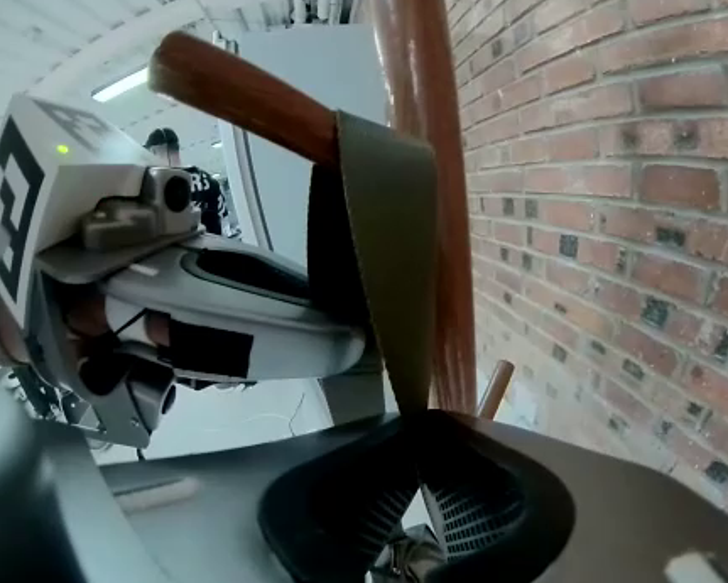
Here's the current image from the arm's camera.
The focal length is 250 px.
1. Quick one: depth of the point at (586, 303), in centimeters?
32.8
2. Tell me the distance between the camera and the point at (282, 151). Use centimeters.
58.4
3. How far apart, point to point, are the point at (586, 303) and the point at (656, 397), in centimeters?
19.6
